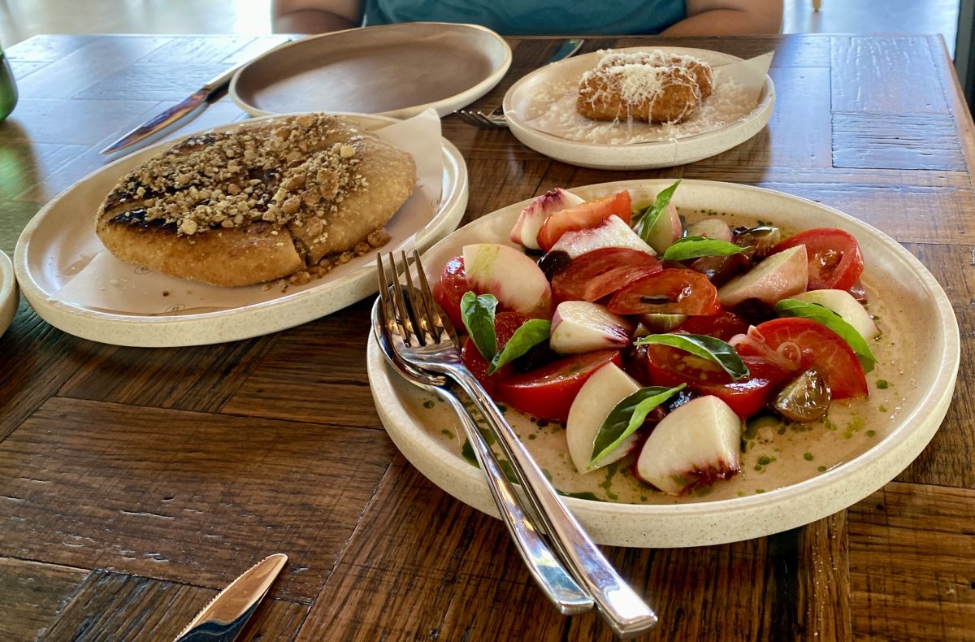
[request] What is the true length of the oval ceramic plate at (790, 453), not its size in pixels?
[a] 9.5 inches [b] 18.6 inches [c] 6.7 inches [d] 13.2 inches
[reply] [a]
[request] Do you think the empty oval plate at (375, 71) or the flatbread with crumb topping is bigger in real life?
[a] the flatbread with crumb topping [b] the empty oval plate
[reply] [b]
